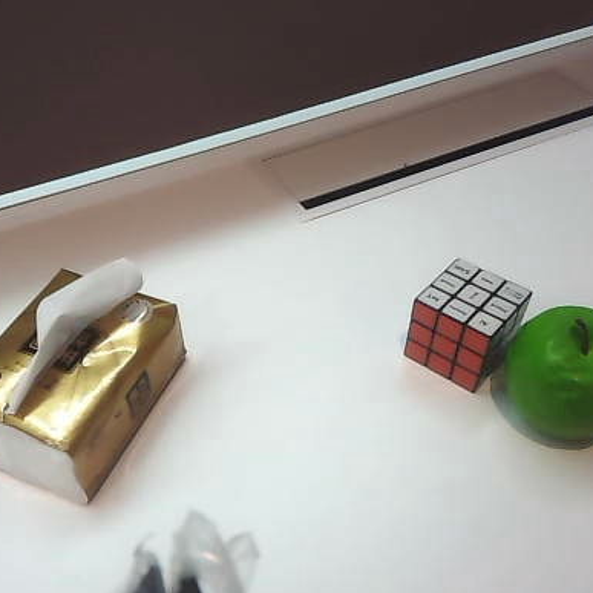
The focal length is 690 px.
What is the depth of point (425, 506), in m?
0.428
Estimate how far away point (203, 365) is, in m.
0.515
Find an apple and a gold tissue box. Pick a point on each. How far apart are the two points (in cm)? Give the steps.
Apple: at (575, 362), depth ≈ 41.5 cm
Gold tissue box: at (80, 416), depth ≈ 41.5 cm
Difference across the image ≈ 29.6 cm
Depth difference = 41.5 − 41.5 = 0.0 cm
Straight-line distance = √(difference across the image² + depth difference²) = √(29.6² + 0.0²) = 29.6 cm
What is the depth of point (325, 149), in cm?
70.9
